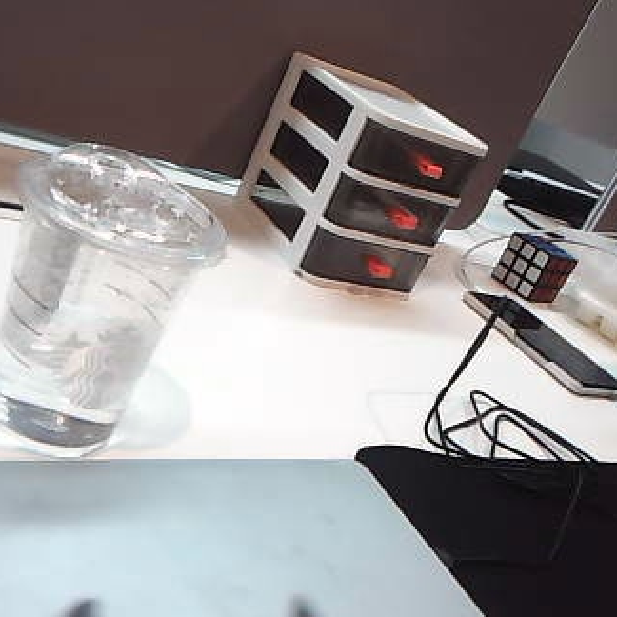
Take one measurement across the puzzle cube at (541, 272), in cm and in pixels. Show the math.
Real size ≈ 7.2 cm
Edges: (505, 250), (562, 285)
Apparent size = √((562 − 505)² + (285 − 250)²) = 67 px
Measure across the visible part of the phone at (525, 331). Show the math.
Real size ≈ 16.8 cm
Edges: (474, 291), (609, 397)
Apparent size = √((609 − 474)² + (397 − 291)²) = 172 px
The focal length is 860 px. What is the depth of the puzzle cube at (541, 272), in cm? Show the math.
Depth = focal length × real size / apparent size = 860 × 7.2 / 67 = 92.4 cm
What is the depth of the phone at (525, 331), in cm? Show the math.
Depth = focal length × real size / apparent size = 860 × 16.8 / 172 = 84.0 cm
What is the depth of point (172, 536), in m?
0.353
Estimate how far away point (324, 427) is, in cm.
52.9
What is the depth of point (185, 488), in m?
0.383
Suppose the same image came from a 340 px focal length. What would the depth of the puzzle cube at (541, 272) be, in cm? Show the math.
Depth = focal length × real size / apparent size = 340 × 7.2 / 67 = 36.5 cm
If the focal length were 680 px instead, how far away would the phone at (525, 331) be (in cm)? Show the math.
Depth = focal length × real size / apparent size = 680 × 16.8 / 172 = 66.4 cm
